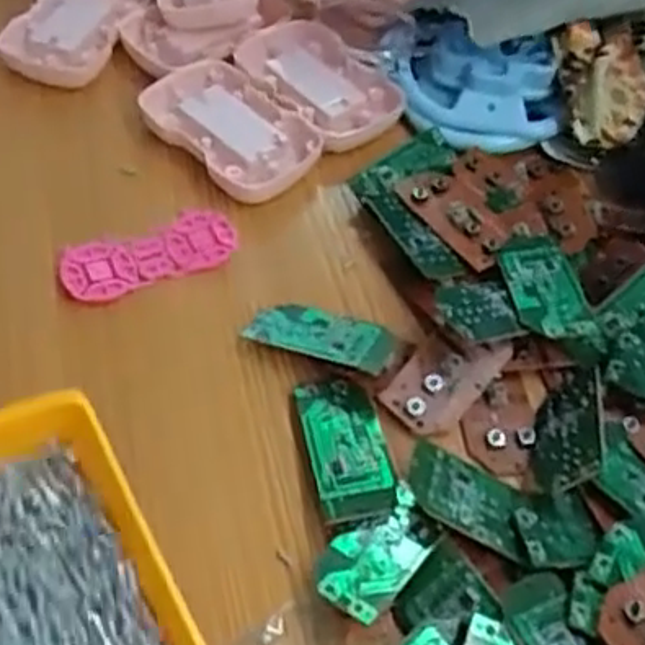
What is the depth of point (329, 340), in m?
0.373
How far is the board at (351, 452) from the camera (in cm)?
34.6
